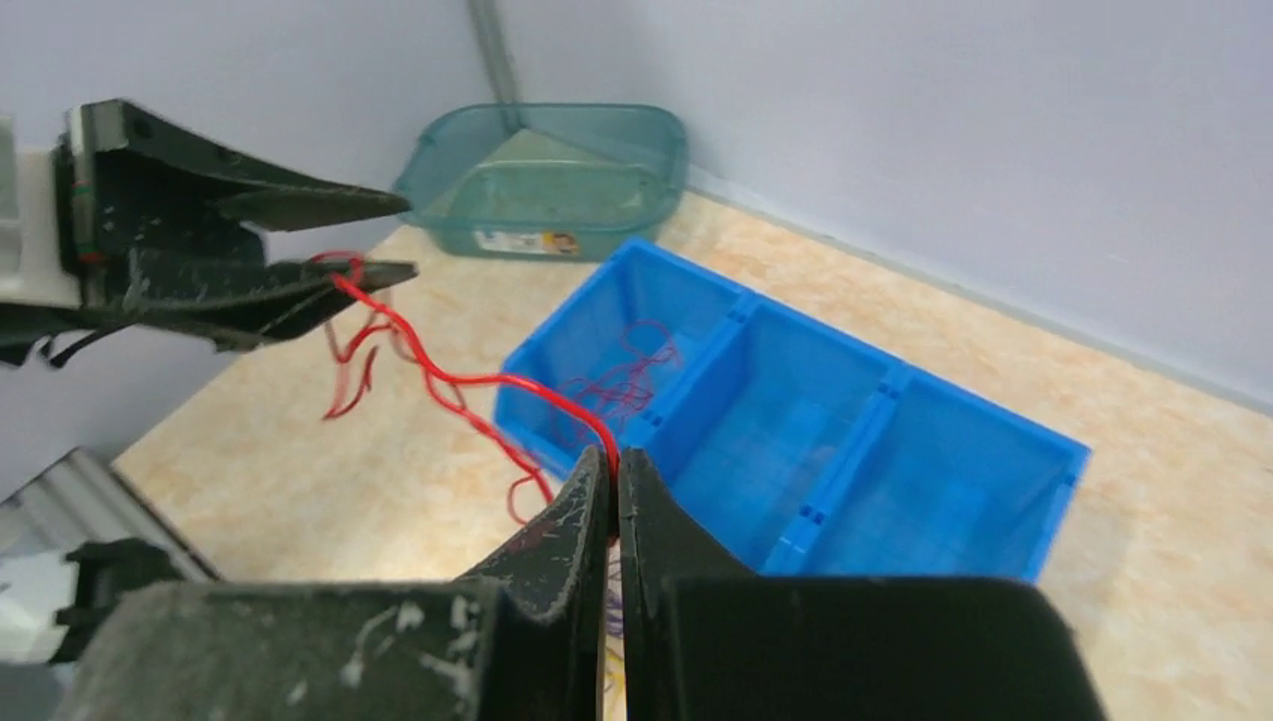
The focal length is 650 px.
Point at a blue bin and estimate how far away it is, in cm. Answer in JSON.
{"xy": [841, 464], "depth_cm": 51.6}
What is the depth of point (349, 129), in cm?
83.0
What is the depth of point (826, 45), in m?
0.68
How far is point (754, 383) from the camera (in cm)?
69.4
